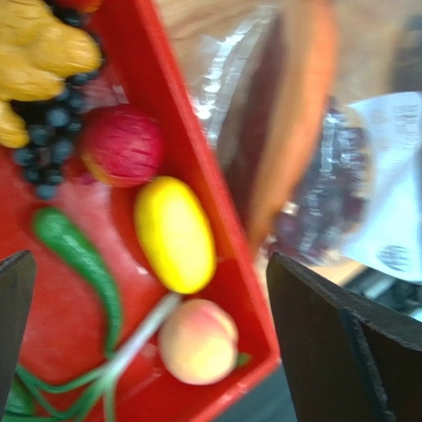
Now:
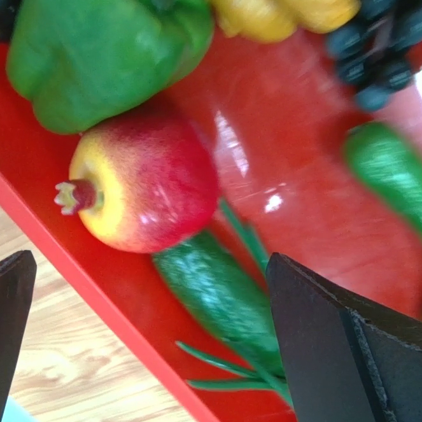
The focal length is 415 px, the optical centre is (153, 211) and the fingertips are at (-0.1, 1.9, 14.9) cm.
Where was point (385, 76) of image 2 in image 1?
[49, 177]
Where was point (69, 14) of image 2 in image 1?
out of view
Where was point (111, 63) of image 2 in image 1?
out of view
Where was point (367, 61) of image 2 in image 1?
[39, 170]
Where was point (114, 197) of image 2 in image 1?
out of view
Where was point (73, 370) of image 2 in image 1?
out of view
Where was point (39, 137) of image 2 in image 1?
out of view
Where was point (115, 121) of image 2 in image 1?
out of view
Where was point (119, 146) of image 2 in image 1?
out of view
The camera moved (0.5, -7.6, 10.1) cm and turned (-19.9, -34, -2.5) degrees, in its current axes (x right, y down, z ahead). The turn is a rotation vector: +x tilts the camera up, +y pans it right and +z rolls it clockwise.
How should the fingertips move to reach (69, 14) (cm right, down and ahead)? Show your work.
Same point in image 1: out of view, so can't triangulate
Depth by eye ≈ 15.1 cm
Right of the camera = (x - centre x) × depth / focal length = (69 - 153) × 15.1 / 415 = -3.1 cm
Down from the camera = (y - centre y) × depth / focal length = (14 - 211) × 15.1 / 415 = -7.2 cm
From the fingertips = (right, down, depth) - fingertips = (-3.1, -7.2, 15.1) - (-0.1, 1.9, 14.9) = (-3.0, -9.1, 0.2) cm
Between the fingers? no
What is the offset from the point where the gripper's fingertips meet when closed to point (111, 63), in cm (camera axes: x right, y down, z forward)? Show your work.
Same point in image 1: out of view, so can't triangulate
Depth by eye ≈ 15.8 cm
Right of the camera = (x - centre x) × depth / focal length = (111 - 153) × 15.8 / 415 = -1.6 cm
Down from the camera = (y - centre y) × depth / focal length = (63 - 211) × 15.8 / 415 = -5.6 cm
From the fingertips = (right, down, depth) - fingertips = (-1.6, -5.6, 15.8) - (-0.1, 1.9, 14.9) = (-1.5, -7.5, 0.9) cm
Between the fingers? no
